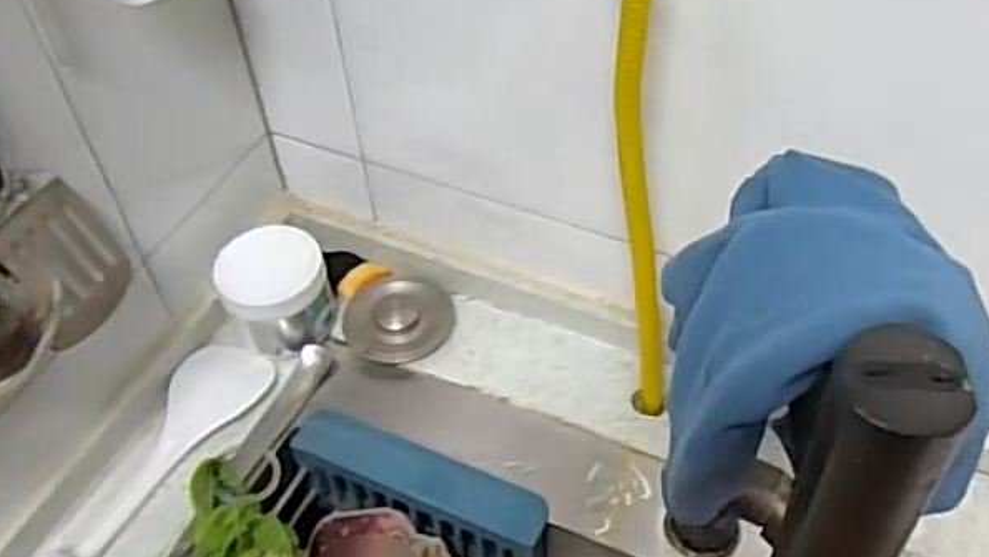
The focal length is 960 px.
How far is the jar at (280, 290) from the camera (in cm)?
72.4
